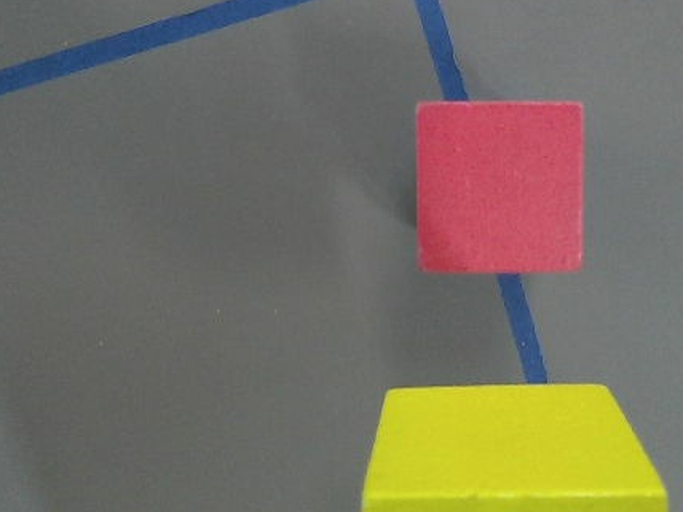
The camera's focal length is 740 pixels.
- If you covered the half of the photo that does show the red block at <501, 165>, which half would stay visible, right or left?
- Left.
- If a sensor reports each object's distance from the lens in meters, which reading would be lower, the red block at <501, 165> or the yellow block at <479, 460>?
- The yellow block.
